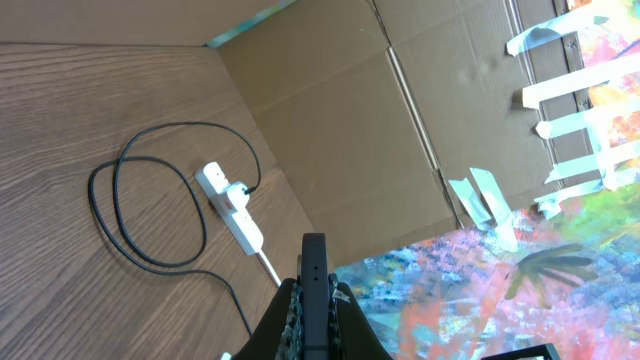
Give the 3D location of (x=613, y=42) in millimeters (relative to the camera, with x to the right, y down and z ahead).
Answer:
(719, -339, 792)

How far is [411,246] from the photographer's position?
3.537ft

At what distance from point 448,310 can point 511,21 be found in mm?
931

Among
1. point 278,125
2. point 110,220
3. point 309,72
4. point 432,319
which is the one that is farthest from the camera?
point 432,319

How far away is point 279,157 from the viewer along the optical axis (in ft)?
3.346

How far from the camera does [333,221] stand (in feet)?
3.521

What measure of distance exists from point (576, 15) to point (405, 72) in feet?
1.367

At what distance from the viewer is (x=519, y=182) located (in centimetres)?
94.6

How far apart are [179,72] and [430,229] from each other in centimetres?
83.7

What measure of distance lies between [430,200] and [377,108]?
330 millimetres

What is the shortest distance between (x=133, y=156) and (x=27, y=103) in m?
0.141

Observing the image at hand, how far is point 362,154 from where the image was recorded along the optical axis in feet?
3.207

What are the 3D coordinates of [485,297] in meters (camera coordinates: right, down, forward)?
(0.568, 0.404, 1.115)

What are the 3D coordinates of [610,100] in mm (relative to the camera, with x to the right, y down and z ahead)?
(754, -208, 838)

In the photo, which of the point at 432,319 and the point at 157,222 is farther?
the point at 432,319

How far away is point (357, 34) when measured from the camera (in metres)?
0.861

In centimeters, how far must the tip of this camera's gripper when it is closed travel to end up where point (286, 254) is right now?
77.6

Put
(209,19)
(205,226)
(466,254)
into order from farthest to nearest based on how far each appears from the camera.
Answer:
1. (466,254)
2. (209,19)
3. (205,226)

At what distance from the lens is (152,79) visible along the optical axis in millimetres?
617

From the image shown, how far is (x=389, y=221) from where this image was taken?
104.7cm

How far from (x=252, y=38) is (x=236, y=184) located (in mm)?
481

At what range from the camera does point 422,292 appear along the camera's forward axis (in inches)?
44.90

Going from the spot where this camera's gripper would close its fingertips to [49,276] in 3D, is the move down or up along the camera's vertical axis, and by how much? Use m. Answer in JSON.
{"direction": "down", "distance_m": 0.068}

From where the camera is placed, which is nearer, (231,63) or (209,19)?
(209,19)

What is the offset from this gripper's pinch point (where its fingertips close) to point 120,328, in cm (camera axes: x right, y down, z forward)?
(-24.0, 14.4, 29.1)

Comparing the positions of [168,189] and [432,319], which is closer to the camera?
[168,189]

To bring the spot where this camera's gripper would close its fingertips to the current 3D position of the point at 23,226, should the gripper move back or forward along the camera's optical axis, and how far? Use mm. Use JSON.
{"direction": "forward", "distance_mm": 240}
